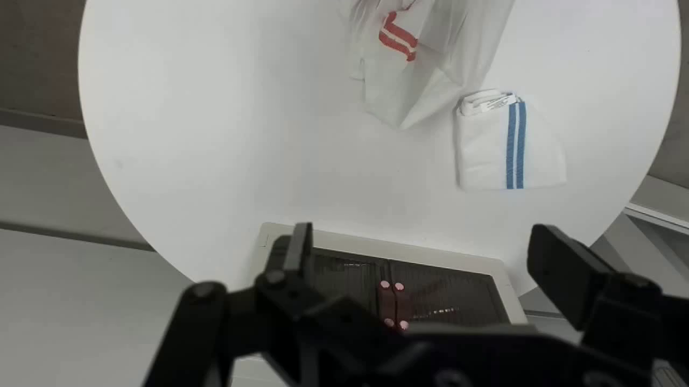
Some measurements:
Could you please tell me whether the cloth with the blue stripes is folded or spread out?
The cloth with the blue stripes is folded.
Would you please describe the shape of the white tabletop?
The white tabletop is round.
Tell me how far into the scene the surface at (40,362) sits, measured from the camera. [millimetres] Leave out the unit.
786
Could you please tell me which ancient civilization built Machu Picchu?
Machu Picchu was built by the Inca civilization.
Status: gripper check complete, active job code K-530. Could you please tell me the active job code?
The active job code is K-530.
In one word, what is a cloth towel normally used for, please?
Drying
